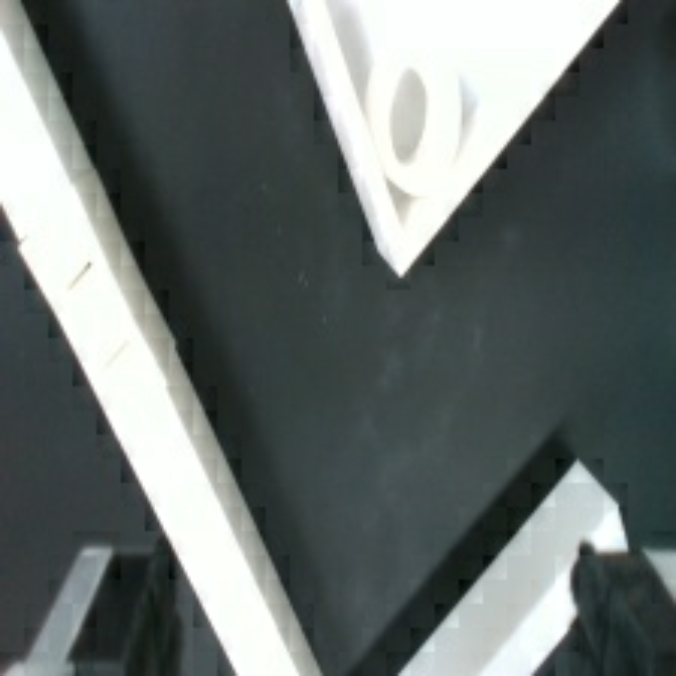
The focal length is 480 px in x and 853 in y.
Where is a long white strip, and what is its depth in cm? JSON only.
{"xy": [122, 333], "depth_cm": 16.9}
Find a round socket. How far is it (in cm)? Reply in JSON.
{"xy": [408, 122], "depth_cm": 20.2}
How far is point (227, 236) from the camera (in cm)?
20.0
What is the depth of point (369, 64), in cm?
19.8
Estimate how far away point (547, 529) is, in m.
0.247
